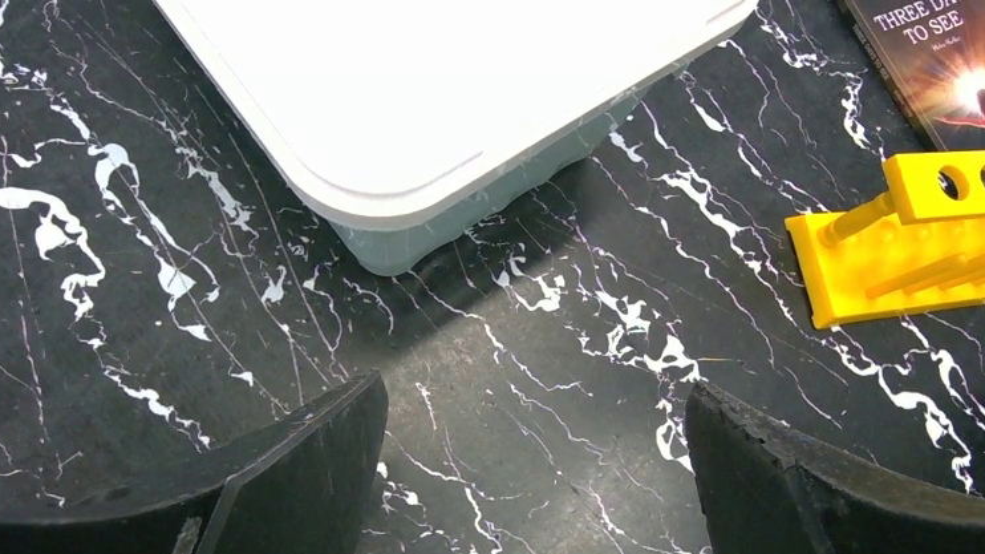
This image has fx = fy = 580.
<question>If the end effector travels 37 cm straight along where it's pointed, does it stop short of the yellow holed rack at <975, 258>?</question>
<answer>No</answer>
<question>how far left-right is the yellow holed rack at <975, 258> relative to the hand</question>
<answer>Right by 0.262 m</answer>
